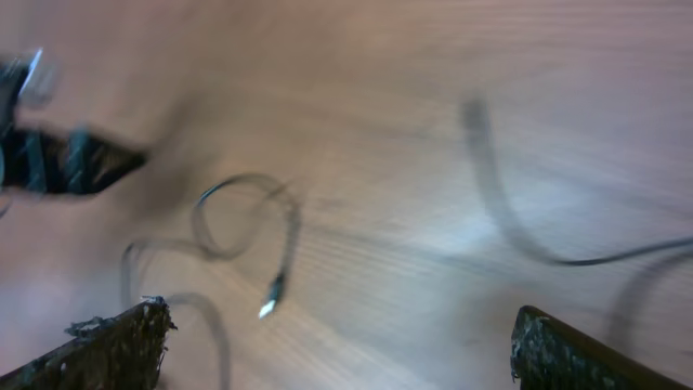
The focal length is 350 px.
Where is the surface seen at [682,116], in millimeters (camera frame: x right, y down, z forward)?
(250, -57, 256)

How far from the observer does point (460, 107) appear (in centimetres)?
32.9

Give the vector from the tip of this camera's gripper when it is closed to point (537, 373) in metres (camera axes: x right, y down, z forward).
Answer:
(0.047, 0.009, -0.010)

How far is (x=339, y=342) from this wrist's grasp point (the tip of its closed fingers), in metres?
0.28

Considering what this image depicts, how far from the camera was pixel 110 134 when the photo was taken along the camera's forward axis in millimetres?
570

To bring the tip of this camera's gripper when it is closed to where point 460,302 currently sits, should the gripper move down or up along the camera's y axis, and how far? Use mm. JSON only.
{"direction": "down", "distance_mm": 60}

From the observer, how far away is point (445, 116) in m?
0.33

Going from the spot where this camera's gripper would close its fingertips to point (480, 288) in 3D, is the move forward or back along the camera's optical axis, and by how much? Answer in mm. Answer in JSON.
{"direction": "forward", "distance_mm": 204}

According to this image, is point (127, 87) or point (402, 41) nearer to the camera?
point (402, 41)

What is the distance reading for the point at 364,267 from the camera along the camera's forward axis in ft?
1.14

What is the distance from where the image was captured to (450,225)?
31.7 centimetres

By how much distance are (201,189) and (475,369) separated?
37.4 centimetres

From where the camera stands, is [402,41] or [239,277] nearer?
[402,41]

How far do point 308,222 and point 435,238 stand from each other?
138 millimetres

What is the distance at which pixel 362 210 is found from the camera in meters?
0.36

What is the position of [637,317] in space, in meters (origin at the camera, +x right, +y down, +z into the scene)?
(0.212, 0.090, 0.251)

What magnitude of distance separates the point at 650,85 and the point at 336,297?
1.050 feet

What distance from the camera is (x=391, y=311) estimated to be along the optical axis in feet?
1.08

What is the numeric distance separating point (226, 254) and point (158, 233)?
130 mm

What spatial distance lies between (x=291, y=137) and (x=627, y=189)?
317 mm

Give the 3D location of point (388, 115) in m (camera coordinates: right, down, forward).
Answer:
(0.046, -0.080, 0.360)

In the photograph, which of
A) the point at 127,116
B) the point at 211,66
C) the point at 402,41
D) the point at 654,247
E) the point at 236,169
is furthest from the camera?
the point at 127,116

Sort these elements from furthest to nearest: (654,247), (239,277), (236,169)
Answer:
(236,169) → (239,277) → (654,247)

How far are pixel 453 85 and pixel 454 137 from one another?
5.2cm

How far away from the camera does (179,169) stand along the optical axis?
0.49 meters

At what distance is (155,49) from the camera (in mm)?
551

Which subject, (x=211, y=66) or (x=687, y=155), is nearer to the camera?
(x=687, y=155)
